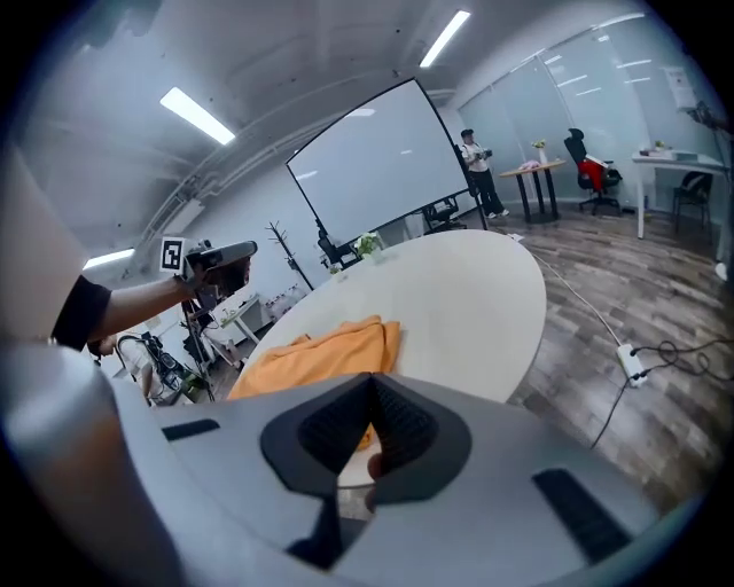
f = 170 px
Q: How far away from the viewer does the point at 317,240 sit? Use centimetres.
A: 314.5 cm.
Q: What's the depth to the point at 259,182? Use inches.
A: Somewhere near 105.3 in.
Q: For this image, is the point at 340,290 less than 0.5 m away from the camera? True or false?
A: false
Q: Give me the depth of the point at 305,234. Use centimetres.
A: Depth: 308.4 cm.
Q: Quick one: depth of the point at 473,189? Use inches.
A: I'd say 40.6 in.
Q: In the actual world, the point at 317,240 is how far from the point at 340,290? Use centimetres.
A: Somewhere around 276.5 cm.
